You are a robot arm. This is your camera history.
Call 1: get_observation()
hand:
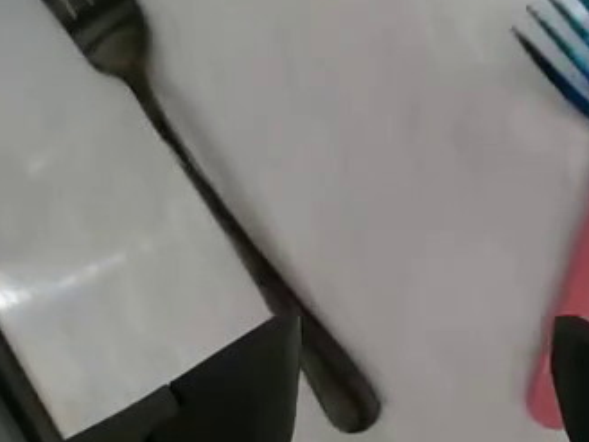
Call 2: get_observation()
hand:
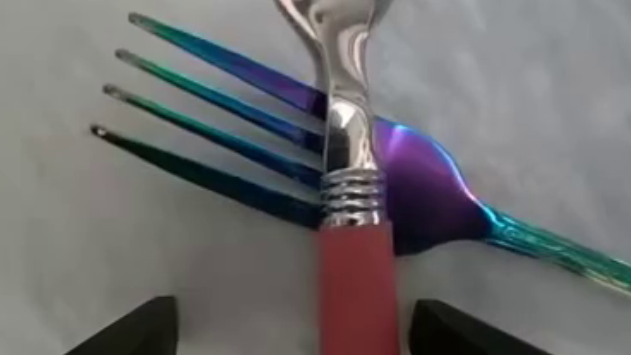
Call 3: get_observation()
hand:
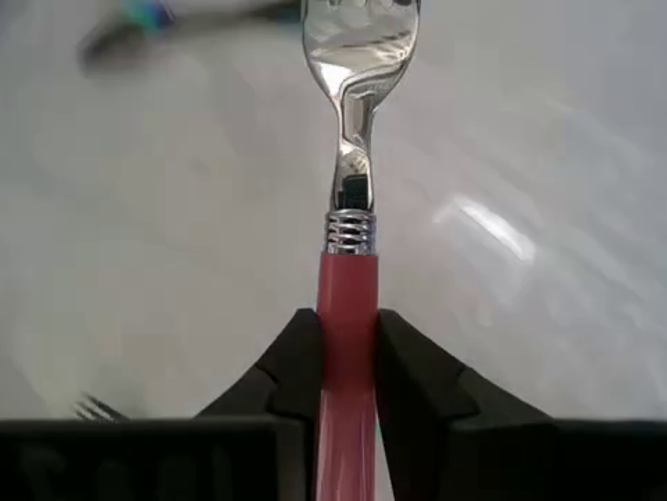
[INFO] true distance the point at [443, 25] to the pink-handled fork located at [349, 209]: 8 in
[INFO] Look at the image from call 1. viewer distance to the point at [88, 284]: 9 in
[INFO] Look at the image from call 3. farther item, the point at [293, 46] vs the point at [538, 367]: the point at [293, 46]
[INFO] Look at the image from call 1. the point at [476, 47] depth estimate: 7 in
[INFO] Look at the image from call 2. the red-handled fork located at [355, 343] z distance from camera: 4 in
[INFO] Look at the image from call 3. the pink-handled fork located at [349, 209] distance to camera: 4 in
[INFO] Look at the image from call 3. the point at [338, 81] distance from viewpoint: 4 in
